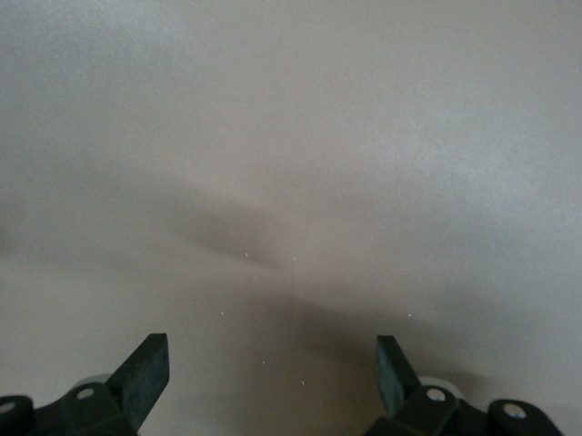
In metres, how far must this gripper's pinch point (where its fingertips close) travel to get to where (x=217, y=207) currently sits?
0.099

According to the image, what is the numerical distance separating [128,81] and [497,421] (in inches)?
8.78

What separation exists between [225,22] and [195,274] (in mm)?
153

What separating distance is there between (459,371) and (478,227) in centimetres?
11.8

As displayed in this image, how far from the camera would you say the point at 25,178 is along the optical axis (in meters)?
0.209

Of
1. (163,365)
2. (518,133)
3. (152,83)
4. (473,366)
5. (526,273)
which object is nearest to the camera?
(163,365)

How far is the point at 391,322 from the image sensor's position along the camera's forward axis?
25.5 centimetres

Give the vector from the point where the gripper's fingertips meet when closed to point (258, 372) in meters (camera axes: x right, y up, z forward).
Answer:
(-0.016, -0.050, 0.097)

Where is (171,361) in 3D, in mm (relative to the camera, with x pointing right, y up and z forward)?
(-89, -102, 254)

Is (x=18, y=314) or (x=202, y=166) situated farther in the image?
(x=18, y=314)

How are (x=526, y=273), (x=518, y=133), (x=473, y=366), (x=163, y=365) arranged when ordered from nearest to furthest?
1. (x=163, y=365)
2. (x=518, y=133)
3. (x=526, y=273)
4. (x=473, y=366)

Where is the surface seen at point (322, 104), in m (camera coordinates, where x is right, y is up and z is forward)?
(0.017, 0.069, 0.206)

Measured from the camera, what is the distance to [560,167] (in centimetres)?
22.6

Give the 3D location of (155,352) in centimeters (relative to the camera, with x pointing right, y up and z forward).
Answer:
(-5.4, -5.1, 13.7)

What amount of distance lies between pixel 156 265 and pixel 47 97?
4.54 inches

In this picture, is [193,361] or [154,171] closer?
[154,171]

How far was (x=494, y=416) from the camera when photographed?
0.311 feet

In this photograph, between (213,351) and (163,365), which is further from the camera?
(213,351)

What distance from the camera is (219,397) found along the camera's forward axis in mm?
266

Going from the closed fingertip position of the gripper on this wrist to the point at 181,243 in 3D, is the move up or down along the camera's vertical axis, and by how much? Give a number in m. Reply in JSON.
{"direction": "up", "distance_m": 0.048}

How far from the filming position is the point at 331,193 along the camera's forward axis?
8.76 inches

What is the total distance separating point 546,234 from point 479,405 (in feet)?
0.489

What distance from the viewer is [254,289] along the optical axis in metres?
0.240

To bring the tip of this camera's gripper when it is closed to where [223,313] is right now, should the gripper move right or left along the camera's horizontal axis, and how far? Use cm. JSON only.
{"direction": "left", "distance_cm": 3.9}

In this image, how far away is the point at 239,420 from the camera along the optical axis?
0.274 m

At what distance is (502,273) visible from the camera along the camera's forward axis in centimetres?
24.8

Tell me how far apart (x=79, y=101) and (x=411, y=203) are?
0.208m
